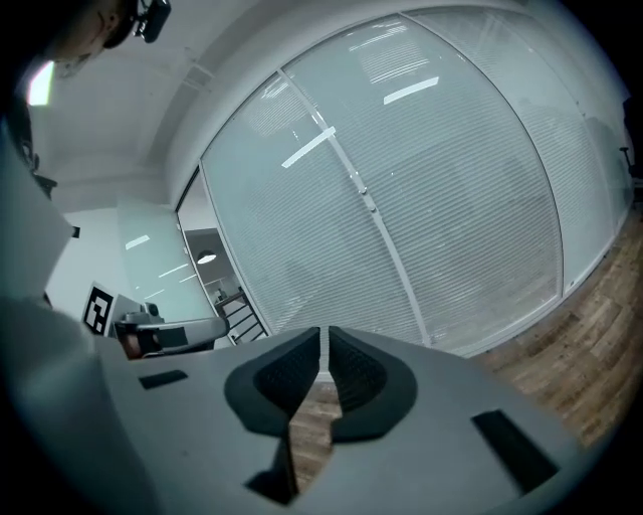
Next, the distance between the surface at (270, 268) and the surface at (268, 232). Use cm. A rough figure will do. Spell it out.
Twenty-four centimetres.

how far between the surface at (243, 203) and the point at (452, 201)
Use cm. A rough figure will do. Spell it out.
One hundred twenty-eight centimetres.

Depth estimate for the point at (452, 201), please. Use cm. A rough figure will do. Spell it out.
Fifty-seven centimetres.

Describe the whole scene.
A wide fisheye view shows an indoor room with large glass panels covered in fine horizontal stripes, reflecting bright lights. A pale gripper body with two dark jaws fills the bottom, and part of a person's face is at the upper left. A black-and-white square marker is visible on the left.

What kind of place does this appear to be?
An indoor office or lab

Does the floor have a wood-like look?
Yes, it looks like brown wood planks

